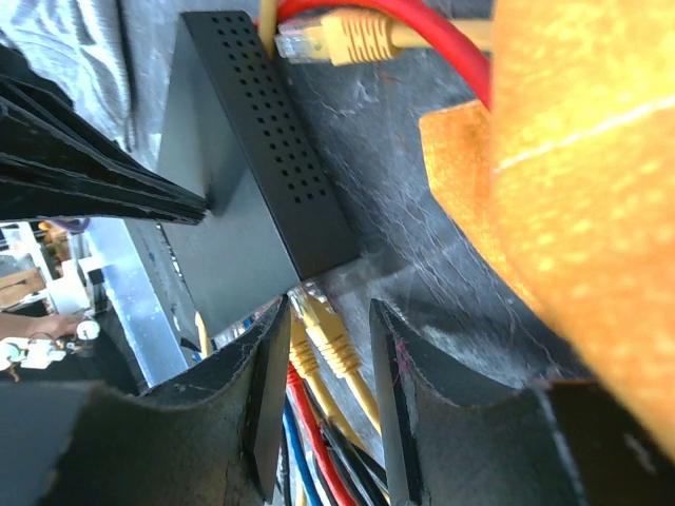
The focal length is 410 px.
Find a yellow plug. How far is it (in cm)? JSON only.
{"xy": [336, 339], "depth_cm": 15.1}
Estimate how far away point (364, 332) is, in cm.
17.4
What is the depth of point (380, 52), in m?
0.11
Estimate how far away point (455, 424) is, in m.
0.05
